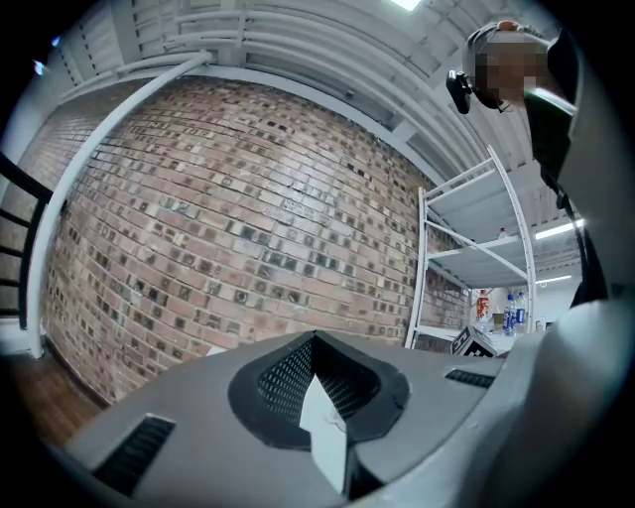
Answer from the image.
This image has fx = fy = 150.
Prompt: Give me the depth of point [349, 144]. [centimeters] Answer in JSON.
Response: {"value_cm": 89.3}

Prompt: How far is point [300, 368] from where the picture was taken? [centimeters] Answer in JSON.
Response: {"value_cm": 8.0}

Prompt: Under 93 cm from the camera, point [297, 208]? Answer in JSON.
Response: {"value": true}

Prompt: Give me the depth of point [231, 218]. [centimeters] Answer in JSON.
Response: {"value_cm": 56.3}

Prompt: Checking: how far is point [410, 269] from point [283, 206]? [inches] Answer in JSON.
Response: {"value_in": 32.5}

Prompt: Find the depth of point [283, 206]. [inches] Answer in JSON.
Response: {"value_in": 25.6}

